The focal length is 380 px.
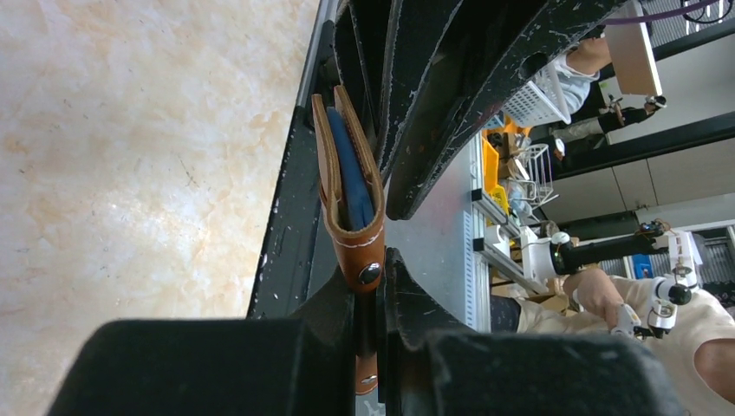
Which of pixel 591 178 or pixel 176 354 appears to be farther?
pixel 591 178

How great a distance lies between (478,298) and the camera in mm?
790

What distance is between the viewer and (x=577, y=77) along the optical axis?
1.63 meters

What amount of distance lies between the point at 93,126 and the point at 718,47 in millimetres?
4773

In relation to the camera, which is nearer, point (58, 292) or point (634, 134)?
point (58, 292)

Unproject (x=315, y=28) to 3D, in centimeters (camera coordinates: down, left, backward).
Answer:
(-26.7, 8.6, -55.2)

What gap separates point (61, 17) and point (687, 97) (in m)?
4.69

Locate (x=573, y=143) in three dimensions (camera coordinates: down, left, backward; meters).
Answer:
(-0.748, -2.311, -4.308)

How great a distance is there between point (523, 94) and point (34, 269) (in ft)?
2.70

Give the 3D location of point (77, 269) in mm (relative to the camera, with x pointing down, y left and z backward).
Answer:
(44, 212, -265)

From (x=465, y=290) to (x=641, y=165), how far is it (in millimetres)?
4099

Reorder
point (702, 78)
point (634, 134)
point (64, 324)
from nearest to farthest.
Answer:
point (64, 324)
point (702, 78)
point (634, 134)

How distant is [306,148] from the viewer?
479mm

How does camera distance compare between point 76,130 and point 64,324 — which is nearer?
point 64,324

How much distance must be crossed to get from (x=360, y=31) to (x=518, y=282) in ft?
3.18

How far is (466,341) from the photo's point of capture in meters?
0.04

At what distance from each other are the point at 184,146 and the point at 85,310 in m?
0.16

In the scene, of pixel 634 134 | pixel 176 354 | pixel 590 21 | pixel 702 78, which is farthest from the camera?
pixel 634 134

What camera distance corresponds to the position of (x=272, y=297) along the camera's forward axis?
0.39 metres

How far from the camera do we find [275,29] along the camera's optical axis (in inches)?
18.99

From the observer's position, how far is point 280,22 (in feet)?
1.62

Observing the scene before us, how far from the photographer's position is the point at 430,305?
9.2 cm

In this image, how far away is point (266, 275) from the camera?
0.39 m
